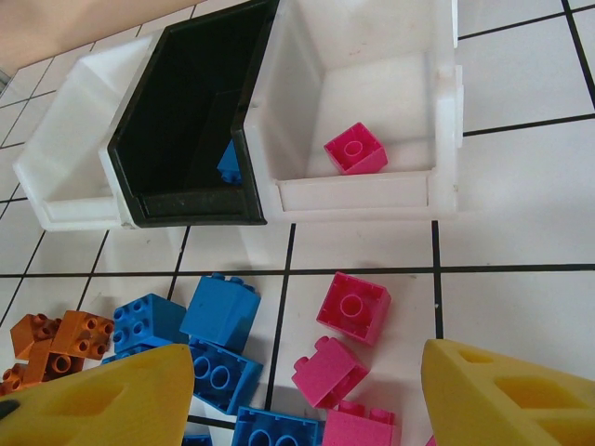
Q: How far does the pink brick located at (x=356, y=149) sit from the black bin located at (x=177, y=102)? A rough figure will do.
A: 18cm
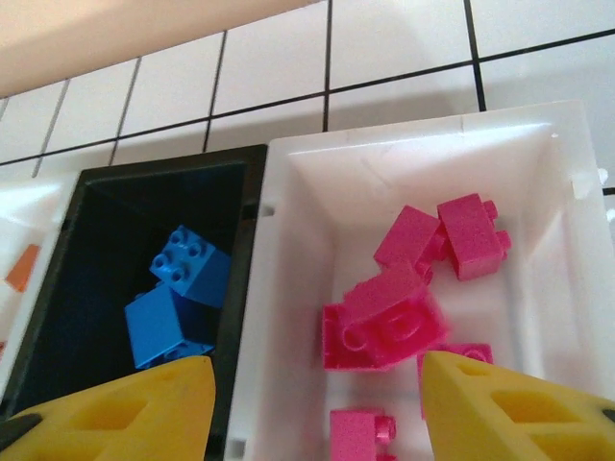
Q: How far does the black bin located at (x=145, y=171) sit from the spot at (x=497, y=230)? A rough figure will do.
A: 18cm
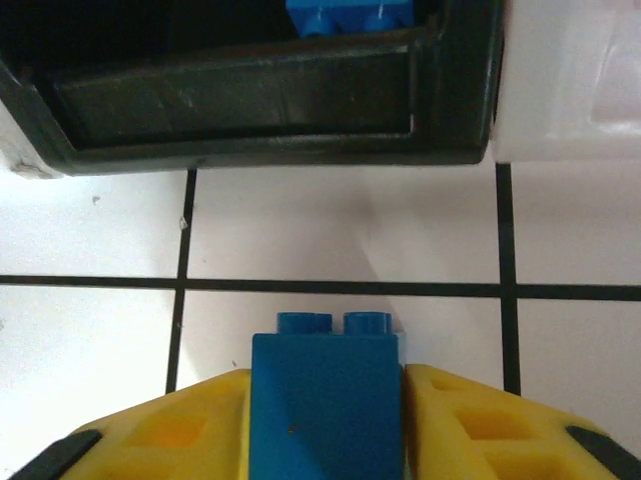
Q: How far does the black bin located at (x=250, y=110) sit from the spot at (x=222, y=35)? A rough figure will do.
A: 7cm
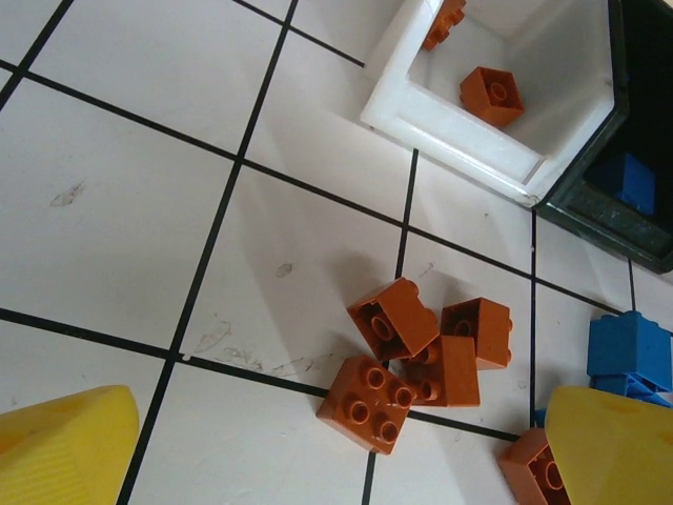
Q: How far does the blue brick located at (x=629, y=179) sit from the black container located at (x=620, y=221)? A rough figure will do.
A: 5cm
